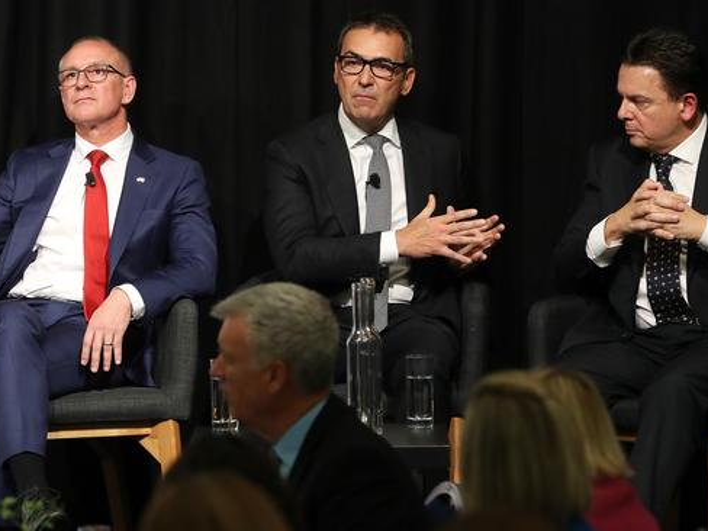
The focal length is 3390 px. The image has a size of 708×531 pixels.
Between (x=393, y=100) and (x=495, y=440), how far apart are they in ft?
18.3

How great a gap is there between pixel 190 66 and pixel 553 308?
6.62 ft

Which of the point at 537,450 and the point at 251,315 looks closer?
the point at 537,450

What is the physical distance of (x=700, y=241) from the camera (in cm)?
926

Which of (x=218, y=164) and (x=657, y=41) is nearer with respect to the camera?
(x=657, y=41)

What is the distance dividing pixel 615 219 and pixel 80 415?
158 centimetres

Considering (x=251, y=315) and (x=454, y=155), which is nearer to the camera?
(x=251, y=315)

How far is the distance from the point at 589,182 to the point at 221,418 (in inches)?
57.9

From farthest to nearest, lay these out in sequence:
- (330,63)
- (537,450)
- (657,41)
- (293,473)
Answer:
(330,63)
(657,41)
(293,473)
(537,450)

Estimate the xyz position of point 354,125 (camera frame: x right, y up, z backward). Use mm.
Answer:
(2, 434, -10492)

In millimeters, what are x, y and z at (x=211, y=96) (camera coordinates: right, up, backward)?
(-481, 569, -11399)

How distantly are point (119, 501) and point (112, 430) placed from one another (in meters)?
1.05

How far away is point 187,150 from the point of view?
37.6ft

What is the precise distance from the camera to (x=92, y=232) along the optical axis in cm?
1024

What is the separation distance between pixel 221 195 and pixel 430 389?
7.76ft

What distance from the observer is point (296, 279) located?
10133 millimetres

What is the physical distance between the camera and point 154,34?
37.2 feet

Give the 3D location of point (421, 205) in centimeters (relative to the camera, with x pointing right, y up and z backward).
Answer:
(21, 19, -1045)

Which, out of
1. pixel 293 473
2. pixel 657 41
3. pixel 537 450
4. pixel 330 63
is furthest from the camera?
pixel 330 63

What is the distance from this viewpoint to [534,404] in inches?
199

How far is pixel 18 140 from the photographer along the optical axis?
11174 millimetres

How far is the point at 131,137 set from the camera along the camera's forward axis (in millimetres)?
10572

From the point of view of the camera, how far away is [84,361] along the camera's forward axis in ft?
30.6
